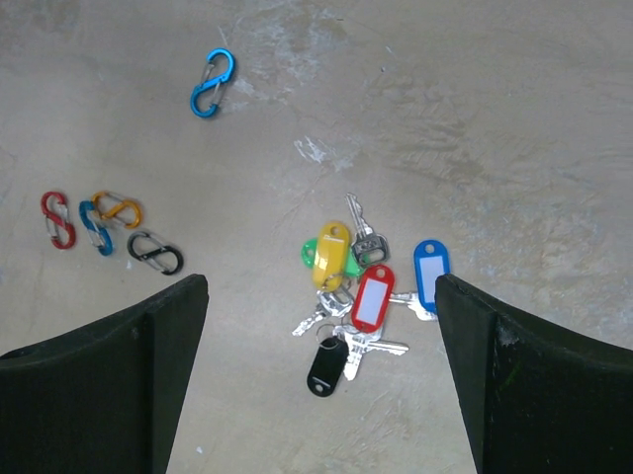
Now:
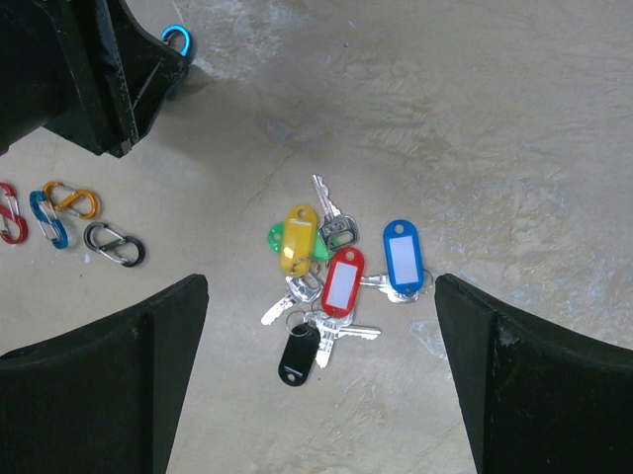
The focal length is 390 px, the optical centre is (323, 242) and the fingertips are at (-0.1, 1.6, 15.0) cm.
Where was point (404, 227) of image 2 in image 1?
[434, 247]
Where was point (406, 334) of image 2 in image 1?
[434, 351]
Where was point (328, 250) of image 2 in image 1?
[359, 267]
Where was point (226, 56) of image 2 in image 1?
[267, 78]
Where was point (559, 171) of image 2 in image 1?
[592, 197]
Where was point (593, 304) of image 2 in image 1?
[625, 331]
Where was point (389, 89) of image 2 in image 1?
[423, 113]
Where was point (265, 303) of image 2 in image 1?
[296, 315]
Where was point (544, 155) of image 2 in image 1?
[577, 181]
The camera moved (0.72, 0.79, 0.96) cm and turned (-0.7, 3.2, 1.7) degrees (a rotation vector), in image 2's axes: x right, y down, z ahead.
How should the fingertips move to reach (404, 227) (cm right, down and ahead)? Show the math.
Match in image 1: (434, 247)
Lens distortion: small
Without the rotation = (434, 247) rotated by (0.7, -3.2, -1.7) degrees = (411, 239)
Shift in y = 239 - 227 = 12 px
Pixels from centre = 239 - 242 = -3 px
Depth = (focal length * move down - pixels from centre * move ahead) / shift = (390 * 0.79 - (-3) * 0.96) / 12 = (308.1 - (-2.88)) / 12 = 310.98 / 12 = 25.9 cm
Right of the camera = (x - centre x) * depth / focal length = (404 - 323) * 25.9 / 390 = 5.4 cm
Down from the camera = (y - centre y) * depth / focal length = (227 - 242) * 25.9 / 390 = -1.0 cm
Offset = (right, down, depth) - fingertips = (5.4, -1.0, 25.9) - (-0.1, 1.6, 15.0) = (5.5, -2.6, 10.9) cm
Between the fingers? no
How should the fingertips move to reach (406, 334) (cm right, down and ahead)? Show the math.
Match in image 1: (434, 351)
Lens distortion: small
Without the rotation = (434, 351) rotated by (0.7, -3.2, -1.7) degrees = (414, 341)
Shift in x = 414 - 406 = 8 px, too small to triangulate
Estimated depth ≈ 26.0 cm
Right of the camera = (x - centre x) * depth / focal length = (406 - 323) * 26.0 / 390 = 5.5 cm
Down from the camera = (y - centre y) * depth / focal length = (334 - 242) * 26.0 / 390 = 6.1 cm
Offset = (right, down, depth) - fingertips = (5.5, 6.1, 26.0) - (-0.1, 1.6, 15.0) = (5.6, 4.5, 11.0) cm
Between the fingers? no
